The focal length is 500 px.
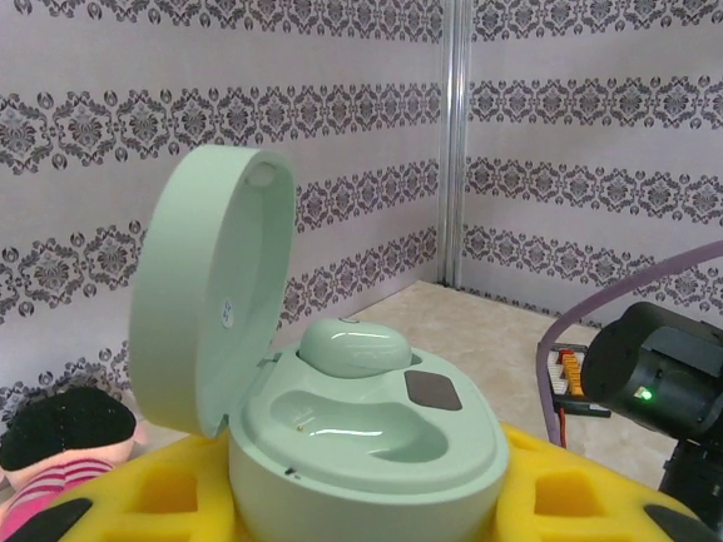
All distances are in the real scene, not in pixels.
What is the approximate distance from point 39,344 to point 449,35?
2.570 ft

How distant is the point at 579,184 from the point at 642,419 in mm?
602

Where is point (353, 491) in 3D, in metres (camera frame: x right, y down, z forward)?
(-0.001, 0.028, 0.063)

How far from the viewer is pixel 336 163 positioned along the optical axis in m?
0.750

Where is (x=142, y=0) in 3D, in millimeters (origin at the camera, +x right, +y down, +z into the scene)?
(-223, -276, 496)

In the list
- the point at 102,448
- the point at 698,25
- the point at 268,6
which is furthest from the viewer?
the point at 698,25

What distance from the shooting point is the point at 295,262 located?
728 millimetres

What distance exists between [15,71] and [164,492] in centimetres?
49.6

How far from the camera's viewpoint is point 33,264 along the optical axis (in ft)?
1.551

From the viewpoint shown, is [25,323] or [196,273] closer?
[196,273]

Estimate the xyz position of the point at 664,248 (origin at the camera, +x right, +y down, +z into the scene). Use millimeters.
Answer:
(468, -35, 756)

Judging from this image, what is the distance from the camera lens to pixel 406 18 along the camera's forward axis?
2.601 feet

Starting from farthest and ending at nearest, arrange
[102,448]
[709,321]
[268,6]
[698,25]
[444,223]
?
[444,223] > [709,321] > [698,25] > [268,6] > [102,448]

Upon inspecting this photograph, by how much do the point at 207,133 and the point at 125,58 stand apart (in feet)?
0.378

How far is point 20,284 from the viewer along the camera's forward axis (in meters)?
0.468

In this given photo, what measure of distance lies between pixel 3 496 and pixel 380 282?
599 mm

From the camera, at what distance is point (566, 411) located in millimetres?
577

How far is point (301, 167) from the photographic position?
699mm

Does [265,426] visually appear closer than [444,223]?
Yes

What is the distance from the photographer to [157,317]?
0.209 feet

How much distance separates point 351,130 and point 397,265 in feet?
0.903

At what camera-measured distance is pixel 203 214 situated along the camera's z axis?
6.6 centimetres

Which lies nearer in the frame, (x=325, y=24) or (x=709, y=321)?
(x=325, y=24)
